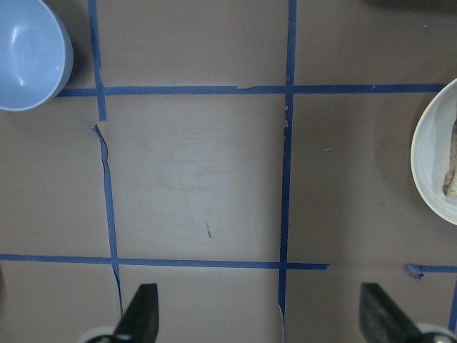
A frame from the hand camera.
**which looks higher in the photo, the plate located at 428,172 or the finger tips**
The plate located at 428,172.

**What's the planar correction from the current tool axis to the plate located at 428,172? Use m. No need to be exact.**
Right 0.23 metres, then up 0.03 metres.

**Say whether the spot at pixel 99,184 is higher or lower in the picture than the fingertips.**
Higher.

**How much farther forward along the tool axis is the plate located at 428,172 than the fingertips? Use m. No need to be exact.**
~0.26 metres.

